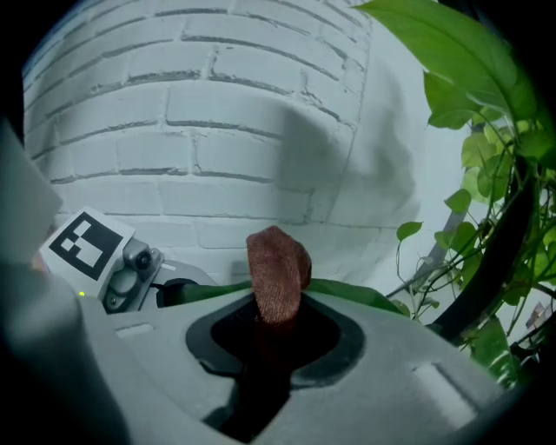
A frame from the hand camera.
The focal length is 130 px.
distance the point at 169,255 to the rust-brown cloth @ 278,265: 23.2 centimeters
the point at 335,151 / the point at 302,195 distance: 9.6 centimeters
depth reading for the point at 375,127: 18.9 centimeters
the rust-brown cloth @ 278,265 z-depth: 8.9 centimeters
